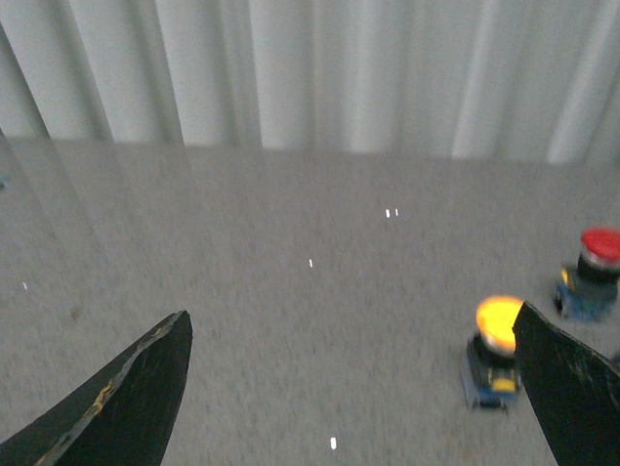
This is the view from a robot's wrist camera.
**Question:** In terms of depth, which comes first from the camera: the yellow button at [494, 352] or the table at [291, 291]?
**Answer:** The yellow button.

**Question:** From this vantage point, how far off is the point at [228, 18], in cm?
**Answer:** 60.9 centimetres.

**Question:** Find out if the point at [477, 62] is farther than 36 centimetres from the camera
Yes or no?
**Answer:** Yes.

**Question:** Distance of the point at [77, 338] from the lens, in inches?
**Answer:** 13.5 inches.

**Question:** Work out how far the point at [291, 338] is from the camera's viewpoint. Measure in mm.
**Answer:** 332 millimetres.

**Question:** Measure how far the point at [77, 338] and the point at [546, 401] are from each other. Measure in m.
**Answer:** 0.369 metres.

